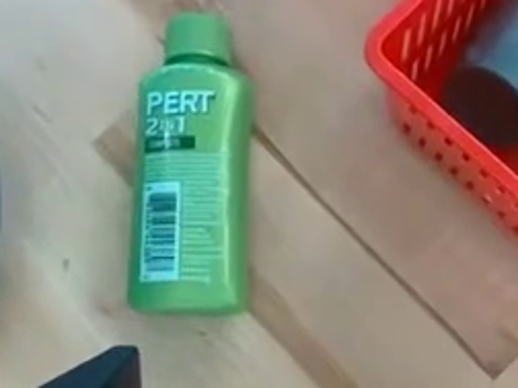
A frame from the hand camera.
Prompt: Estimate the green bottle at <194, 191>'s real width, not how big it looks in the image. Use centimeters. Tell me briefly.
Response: The estimated width of the green bottle at <194, 191> is 3.5 centimeters.

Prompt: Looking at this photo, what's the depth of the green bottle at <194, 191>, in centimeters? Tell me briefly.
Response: The green bottle at <194, 191> sits 20.7 centimeters from the camera.

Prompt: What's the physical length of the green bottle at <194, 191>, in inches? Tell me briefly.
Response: The length of the green bottle at <194, 191> is about 3.9 inches.

